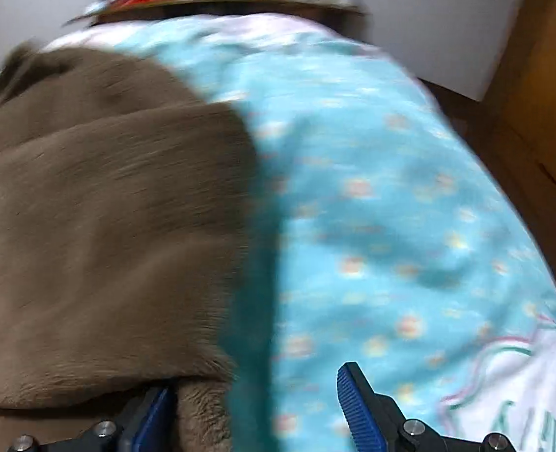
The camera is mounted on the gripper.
Depth comparison between the garment at (59,238) and the bed cover at (393,238): which is farther?
Answer:
The bed cover
How far from the camera would you say the spot at (341,386) is?
Answer:
Around 10.0 centimetres
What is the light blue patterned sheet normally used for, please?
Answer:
Covering a bed
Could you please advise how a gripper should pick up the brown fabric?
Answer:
Pinch a loose fold of the brown fabric gently and lift it slowly so it doesn't snag.
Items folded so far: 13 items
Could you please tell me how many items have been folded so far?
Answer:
So far, 13 items have been folded.
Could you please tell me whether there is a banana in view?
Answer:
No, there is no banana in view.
How much distance separates the camera from the spot at (187,366)?
Answer:
Around 8.3 centimetres
